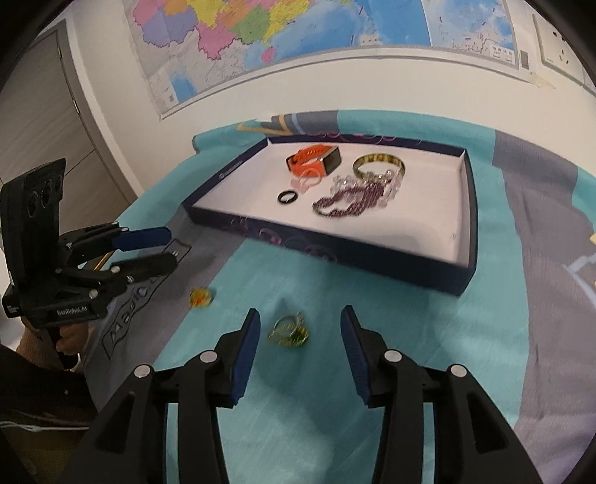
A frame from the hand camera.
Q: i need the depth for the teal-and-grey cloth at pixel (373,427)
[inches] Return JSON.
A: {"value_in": 3.6}
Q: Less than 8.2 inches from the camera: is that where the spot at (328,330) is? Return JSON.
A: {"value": true}
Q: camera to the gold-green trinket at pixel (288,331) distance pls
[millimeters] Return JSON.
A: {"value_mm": 144}
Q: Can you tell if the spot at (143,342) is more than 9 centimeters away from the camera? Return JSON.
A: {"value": true}
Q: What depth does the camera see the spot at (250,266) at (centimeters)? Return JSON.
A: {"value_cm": 19.3}
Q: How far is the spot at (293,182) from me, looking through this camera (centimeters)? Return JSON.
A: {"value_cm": 26.0}
